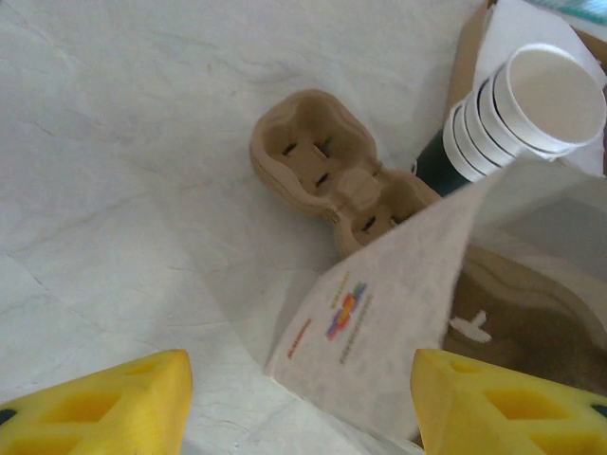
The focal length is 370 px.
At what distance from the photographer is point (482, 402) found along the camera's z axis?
0.210 feet

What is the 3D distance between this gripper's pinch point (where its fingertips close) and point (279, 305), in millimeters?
278

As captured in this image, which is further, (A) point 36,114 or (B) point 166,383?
(A) point 36,114

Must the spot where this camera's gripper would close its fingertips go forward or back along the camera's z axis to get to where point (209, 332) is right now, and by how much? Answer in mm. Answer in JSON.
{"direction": "forward", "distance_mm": 254}

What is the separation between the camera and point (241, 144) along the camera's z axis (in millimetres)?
405

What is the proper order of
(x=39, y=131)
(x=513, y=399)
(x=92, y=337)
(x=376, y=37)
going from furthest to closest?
1. (x=376, y=37)
2. (x=39, y=131)
3. (x=92, y=337)
4. (x=513, y=399)

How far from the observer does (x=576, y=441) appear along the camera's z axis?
57 mm

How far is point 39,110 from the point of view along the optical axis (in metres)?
0.37

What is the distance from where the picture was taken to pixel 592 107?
0.929 feet

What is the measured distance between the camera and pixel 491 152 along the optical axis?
0.30 metres

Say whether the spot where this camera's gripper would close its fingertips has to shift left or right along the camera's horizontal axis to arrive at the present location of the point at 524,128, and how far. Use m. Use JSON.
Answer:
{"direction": "right", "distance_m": 0.163}

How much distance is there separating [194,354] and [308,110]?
0.25 metres

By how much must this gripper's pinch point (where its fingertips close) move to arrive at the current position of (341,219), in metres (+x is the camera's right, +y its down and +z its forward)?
(0.038, -0.043, 0.239)

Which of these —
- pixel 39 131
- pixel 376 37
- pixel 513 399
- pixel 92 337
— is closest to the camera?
pixel 513 399

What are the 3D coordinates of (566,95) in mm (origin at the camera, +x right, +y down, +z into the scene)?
(211, -105, 290)

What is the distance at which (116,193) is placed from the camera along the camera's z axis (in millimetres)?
363

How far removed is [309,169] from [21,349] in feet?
1.00

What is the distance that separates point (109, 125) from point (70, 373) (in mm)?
240

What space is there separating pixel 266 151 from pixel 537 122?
0.721ft

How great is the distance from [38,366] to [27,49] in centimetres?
31.8

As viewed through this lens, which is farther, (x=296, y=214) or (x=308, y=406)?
(x=296, y=214)

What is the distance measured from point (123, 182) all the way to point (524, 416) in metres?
0.38

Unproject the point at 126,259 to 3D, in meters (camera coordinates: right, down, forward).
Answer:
(-0.162, 0.029, 0.349)

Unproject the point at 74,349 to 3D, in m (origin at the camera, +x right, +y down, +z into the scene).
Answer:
(-0.194, 0.105, 0.320)

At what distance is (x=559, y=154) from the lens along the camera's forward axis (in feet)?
0.92

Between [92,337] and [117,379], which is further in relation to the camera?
[92,337]

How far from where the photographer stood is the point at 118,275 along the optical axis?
13.54 inches
